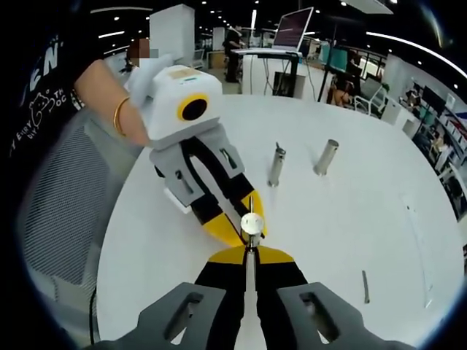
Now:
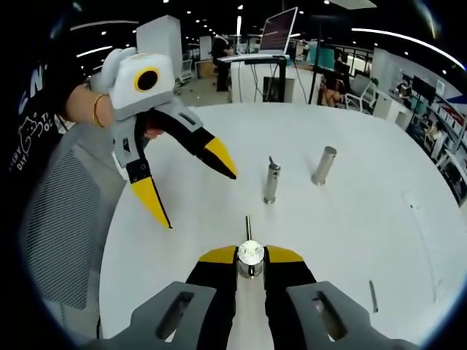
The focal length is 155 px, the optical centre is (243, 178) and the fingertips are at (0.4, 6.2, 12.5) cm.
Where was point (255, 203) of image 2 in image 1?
[260, 186]
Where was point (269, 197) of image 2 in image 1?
[273, 181]
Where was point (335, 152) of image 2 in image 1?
[337, 144]
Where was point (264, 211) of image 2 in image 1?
[268, 194]
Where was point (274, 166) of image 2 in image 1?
[280, 150]
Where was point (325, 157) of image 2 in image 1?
[328, 149]
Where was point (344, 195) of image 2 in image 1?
[343, 186]
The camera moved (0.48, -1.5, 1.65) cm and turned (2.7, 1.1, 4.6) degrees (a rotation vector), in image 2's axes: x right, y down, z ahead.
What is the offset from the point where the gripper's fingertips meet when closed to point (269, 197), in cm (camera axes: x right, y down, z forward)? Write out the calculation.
In image 1: (273, 181)
Lens distortion: too large to triangulate
Depth by eye ≈ 20.4 cm
Right of the camera = (x − centre x) × depth ÷ focal length = (269 − 243) × 20.4 ÷ 155 = 3.4 cm
Down from the camera = (y − centre y) × depth ÷ focal length = (197 − 178) × 20.4 ÷ 155 = 2.5 cm
Offset = (right, down, depth) − fingertips = (3.4, 2.5, 20.4) − (0.4, 6.2, 12.5) = (3.0, -3.7, 7.9) cm
Would closing now pinch that exact spot? no
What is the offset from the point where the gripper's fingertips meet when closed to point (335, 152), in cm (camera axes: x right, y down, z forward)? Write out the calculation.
In image 1: (337, 144)
Lens distortion: too large to triangulate
Depth by eye ≈ 18.9 cm
Right of the camera ≈ 12.9 cm
Down from the camera ≈ -3.7 cm
Offset = (right, down, depth) − fingertips = (12.9, -3.7, 18.9) − (0.4, 6.2, 12.5) = (12.5, -9.9, 6.4) cm
Would closing now pinch that exact spot? no
